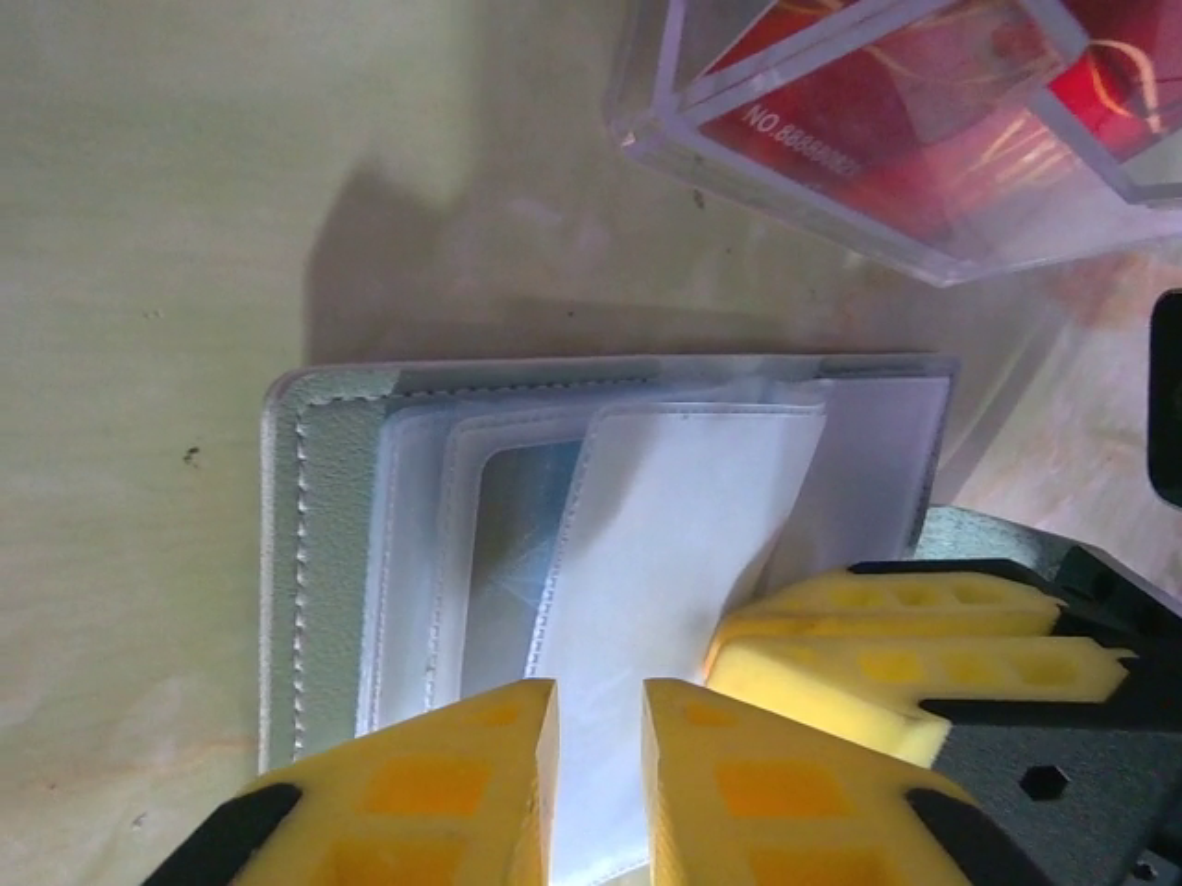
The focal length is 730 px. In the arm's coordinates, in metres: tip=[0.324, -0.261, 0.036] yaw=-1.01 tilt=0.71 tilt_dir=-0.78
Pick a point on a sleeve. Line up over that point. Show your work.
Sleeve: pixel (665, 536)
Spot straight below the gripper: (535, 618)
Error right in the image ~ 0.025 m
Error up in the image ~ 0.006 m
Image right, in the arm's axes = (cos(yaw), sin(yaw)) = (cos(-1.01), sin(-1.01)) = (0.532, -0.847)
Image up, in the arm's axes = (-sin(yaw), cos(yaw)) = (0.847, 0.532)
Move = error right * image right + error up * image up = 0.025 * (0.532, -0.847) + 0.006 * (0.847, 0.532) = (0.018, -0.018) m
New position = tip + move = (0.324, -0.261) + (0.018, -0.018) = (0.342, -0.279) m
Distance to move = sqrt(0.018**2 + (-0.018)**2) = 0.025 m
Lined up before moving (within 0.02 m)? 0.025 >= 0.02, so no
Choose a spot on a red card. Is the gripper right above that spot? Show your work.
Red card: pixel (832, 120)
Spot straight below the gripper: (535, 618)
Error right in the image ~ 0.043 m
Error up in the image ~ 0.068 m
Image right, in the arm's axes = (cos(yaw), sin(yaw)) = (cos(-1.01), sin(-1.01)) = (0.532, -0.847)
Image up, in the arm's axes = (-sin(yaw), cos(yaw)) = (0.847, 0.532)
Move = error right * image right + error up * image up = 0.043 * (0.532, -0.847) + 0.068 * (0.847, 0.532) = (0.080, 0.000) m
New position = tip + move = (0.324, -0.261) + (0.080, 0.000) = (0.404, -0.261) m
Distance to move = sqrt(0.080**2 + 0.000**2) = 0.080 m
Lined up (within 0.02 m)? 0.080 >= 0.02, so no
